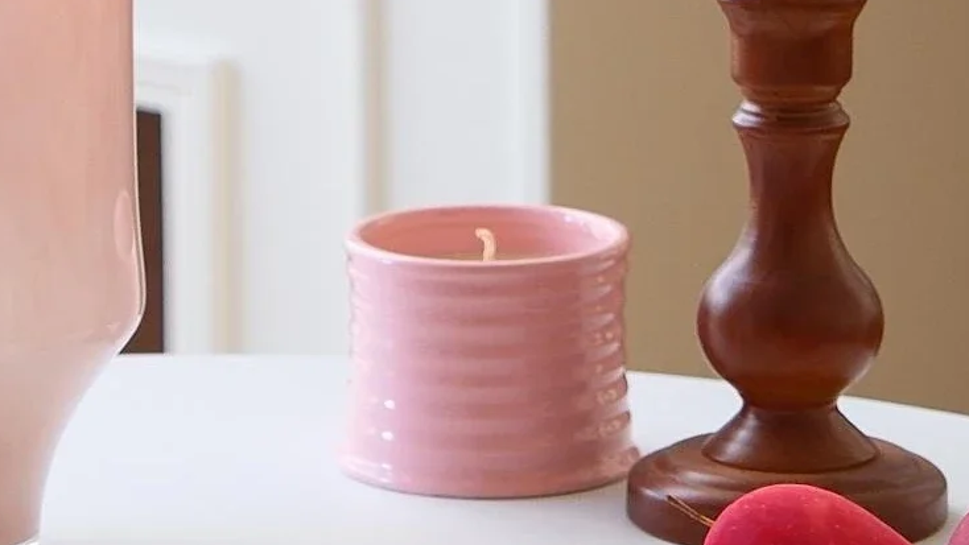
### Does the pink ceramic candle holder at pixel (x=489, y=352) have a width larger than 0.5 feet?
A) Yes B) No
B

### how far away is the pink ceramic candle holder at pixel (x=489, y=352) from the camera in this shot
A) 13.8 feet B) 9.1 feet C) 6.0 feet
C

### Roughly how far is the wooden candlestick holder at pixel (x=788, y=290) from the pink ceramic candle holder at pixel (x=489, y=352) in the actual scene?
0.3 feet.

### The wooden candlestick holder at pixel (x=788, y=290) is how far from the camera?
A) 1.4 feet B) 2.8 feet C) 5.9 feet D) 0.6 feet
C

